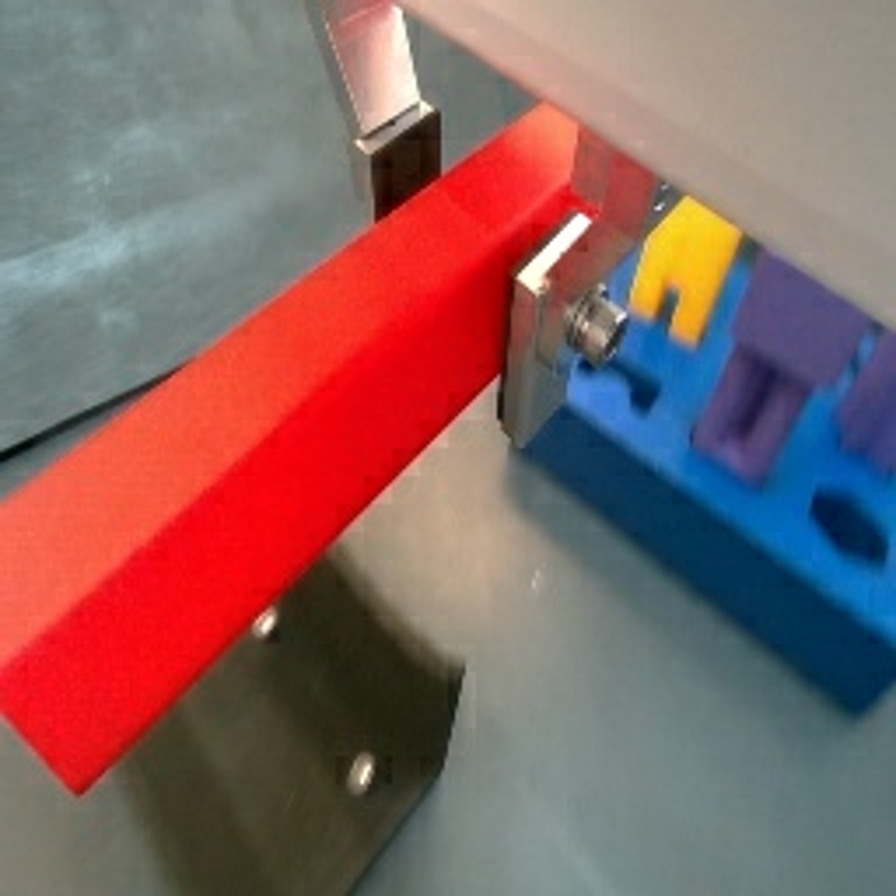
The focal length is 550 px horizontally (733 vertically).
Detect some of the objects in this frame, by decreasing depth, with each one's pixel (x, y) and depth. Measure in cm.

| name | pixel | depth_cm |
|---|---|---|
| yellow plastic block | [691, 253] | 35.7 |
| purple plastic block | [866, 425] | 32.4 |
| blue block with holes | [803, 558] | 28.4 |
| purple plastic block | [792, 337] | 26.1 |
| dark metal bracket | [295, 761] | 24.3 |

